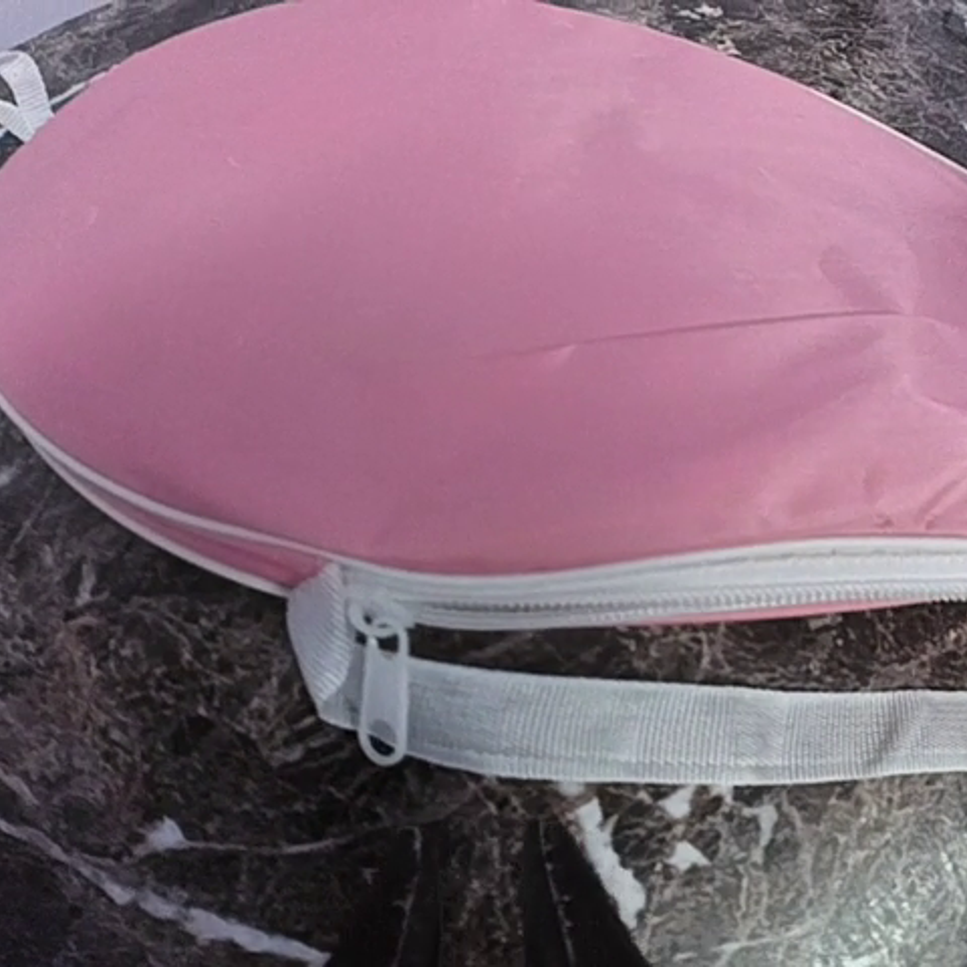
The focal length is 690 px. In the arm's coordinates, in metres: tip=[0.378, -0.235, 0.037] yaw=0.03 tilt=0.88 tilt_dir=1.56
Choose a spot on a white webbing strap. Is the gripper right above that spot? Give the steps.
White webbing strap: at (494, 724)
Where the gripper would land: (477, 843)
Gap right in the picture ≈ 0.004 m
Gap up in the picture ≈ 0.023 m
Picture right, in the arm's axes = (cos(yaw), sin(yaw)) = (cos(0.03), sin(0.03)) = (1.000, 0.030)
Picture up, in the arm's axes = (-sin(yaw), cos(yaw)) = (-0.030, 1.000)
Move = gap right × picture right + gap up × picture up = 0.004 × (1.000, 0.030) + 0.023 × (-0.030, 1.000) = (0.003, 0.023) m
Goal = tip + move = (0.378, -0.235) + (0.003, 0.023) = (0.381, -0.212) m
Length of the move = √(0.003² + 0.023²) = 0.023 m
Lined up (within 0.02 m)? 0.023 ≥ 0.02, so no
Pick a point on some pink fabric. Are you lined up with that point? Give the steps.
Pink fabric: at (468, 287)
Where the gripper would land: (477, 843)
Gap right in the picture ≈ 0.000 m
Gap up in the picture ≈ 0.118 m
Picture right, in the arm's axes = (cos(yaw), sin(yaw)) = (cos(0.03), sin(0.03)) = (1.000, 0.030)
Picture up, in the arm's axes = (-sin(yaw), cos(yaw)) = (-0.030, 1.000)
Move = gap right × picture right + gap up × picture up = 0.000 × (1.000, 0.030) + 0.118 × (-0.030, 1.000) = (-0.004, 0.118) m
Goal = tip + move = (0.378, -0.235) + (-0.004, 0.118) = (0.374, -0.117) m
Length of the move = √((-0.004)² + 0.118²) = 0.118 m
Lined up (within 0.02 m)? 0.118 ≥ 0.02, so no
